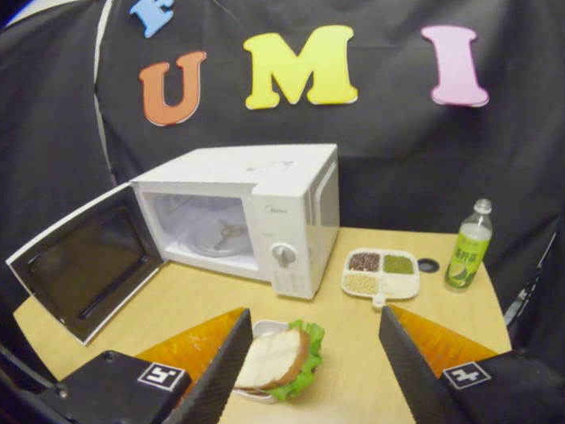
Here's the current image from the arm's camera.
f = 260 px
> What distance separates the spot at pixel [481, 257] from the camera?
Somewhere near 35.2 centimetres.
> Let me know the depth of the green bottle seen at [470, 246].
Close to 35.0 centimetres.
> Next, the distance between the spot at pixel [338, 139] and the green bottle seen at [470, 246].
It comes to 48.2 centimetres.
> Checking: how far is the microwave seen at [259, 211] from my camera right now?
Around 39.5 centimetres.
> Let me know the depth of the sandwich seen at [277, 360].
I'd say 24.6 centimetres.
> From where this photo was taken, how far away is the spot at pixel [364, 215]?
76.5 centimetres.
